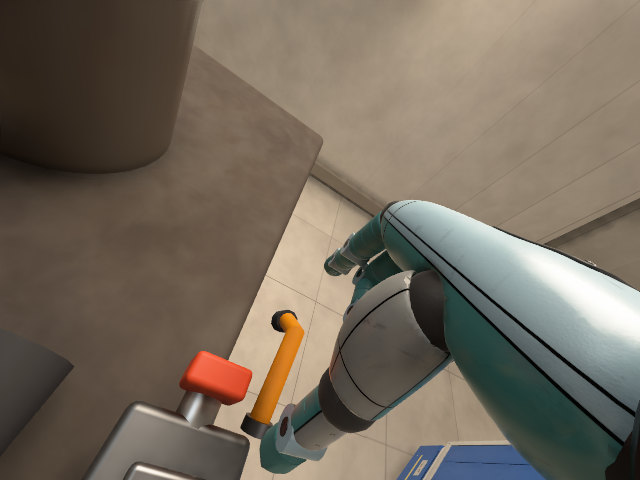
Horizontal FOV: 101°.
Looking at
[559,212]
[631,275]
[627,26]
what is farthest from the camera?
[559,212]

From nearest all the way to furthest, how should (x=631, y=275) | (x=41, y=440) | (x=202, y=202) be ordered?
(x=41, y=440) < (x=202, y=202) < (x=631, y=275)

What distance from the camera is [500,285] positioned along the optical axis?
0.211ft

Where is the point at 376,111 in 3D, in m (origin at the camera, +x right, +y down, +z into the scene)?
(0.310, -0.705, 1.449)

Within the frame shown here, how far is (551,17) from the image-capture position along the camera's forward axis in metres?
1.075

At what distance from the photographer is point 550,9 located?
3.478 ft

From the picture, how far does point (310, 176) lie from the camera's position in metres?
1.808

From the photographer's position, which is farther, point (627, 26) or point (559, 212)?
point (559, 212)

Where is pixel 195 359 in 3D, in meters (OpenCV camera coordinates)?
(-0.079, 0.075, 0.167)

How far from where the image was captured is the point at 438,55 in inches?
48.42

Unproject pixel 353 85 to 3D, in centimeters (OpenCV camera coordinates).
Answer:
(17.5, -80.9, 138.4)

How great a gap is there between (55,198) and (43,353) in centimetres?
18.1

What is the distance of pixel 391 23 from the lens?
1.185m

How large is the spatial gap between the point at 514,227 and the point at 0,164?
2220 millimetres

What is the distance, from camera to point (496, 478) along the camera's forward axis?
747 millimetres

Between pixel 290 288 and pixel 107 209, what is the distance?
0.984 metres

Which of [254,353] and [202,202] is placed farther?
[254,353]

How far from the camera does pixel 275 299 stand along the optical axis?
115.5 cm

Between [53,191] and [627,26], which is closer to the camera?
[53,191]

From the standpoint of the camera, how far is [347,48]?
128.0cm

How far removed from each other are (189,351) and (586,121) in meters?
1.894

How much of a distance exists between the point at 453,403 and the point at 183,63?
173.6cm

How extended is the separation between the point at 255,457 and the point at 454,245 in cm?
102.8
